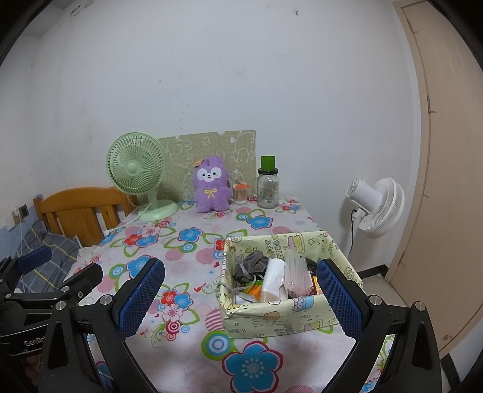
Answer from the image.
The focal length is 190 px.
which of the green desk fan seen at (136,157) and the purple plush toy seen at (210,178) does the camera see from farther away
the purple plush toy

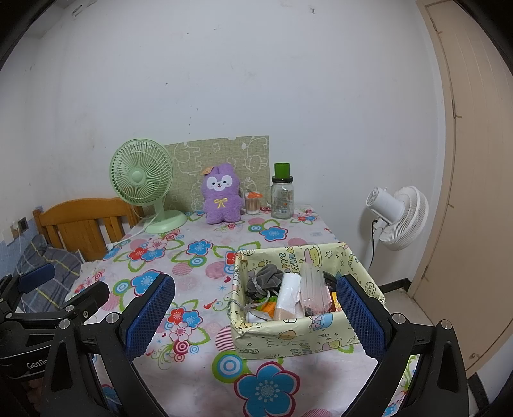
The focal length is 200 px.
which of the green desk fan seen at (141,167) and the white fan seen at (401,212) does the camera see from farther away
the white fan

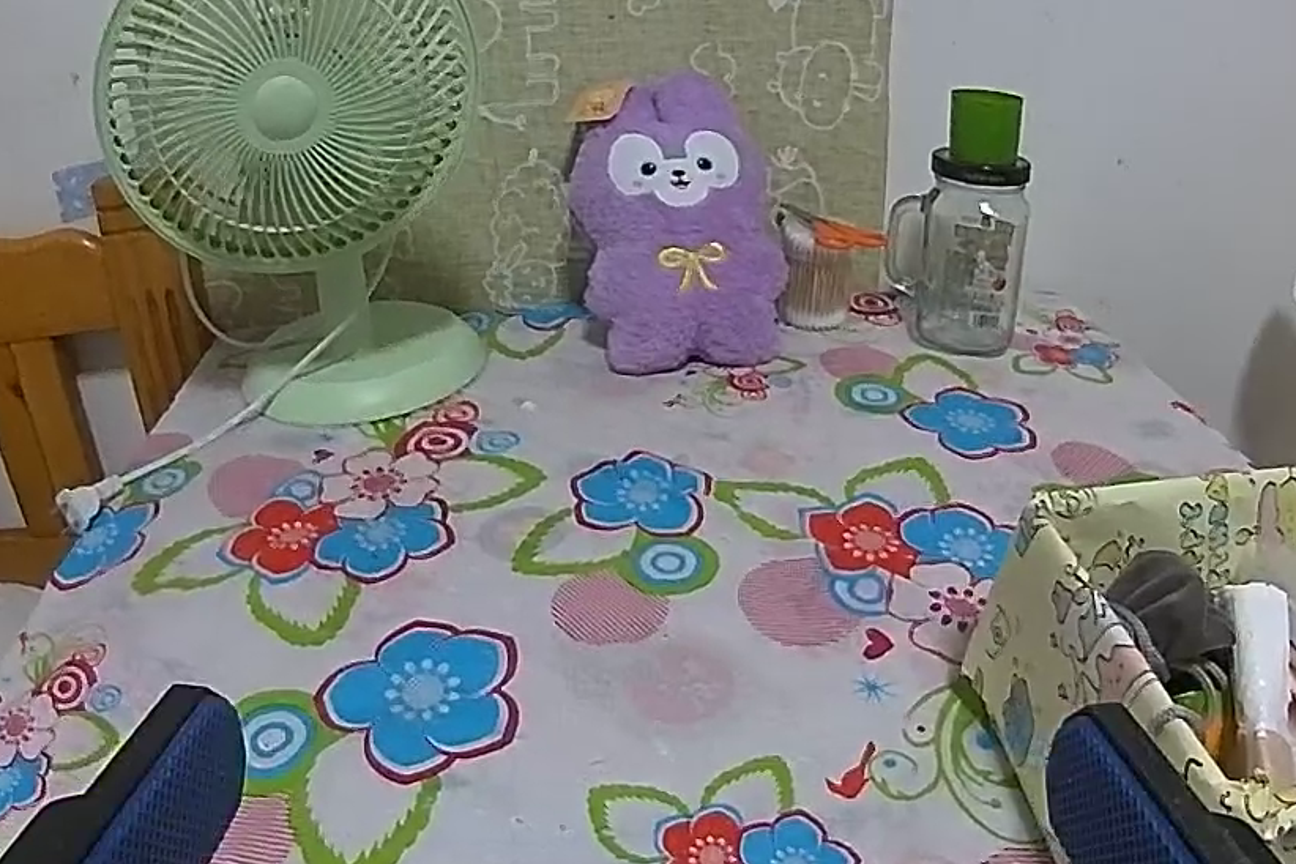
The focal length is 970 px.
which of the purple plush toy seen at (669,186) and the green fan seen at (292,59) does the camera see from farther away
the purple plush toy

